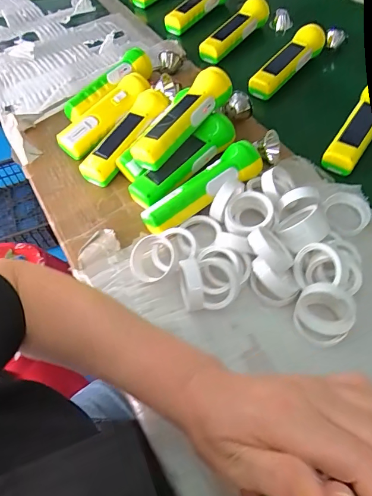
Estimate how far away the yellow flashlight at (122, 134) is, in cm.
52.2
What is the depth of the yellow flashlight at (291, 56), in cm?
55.1
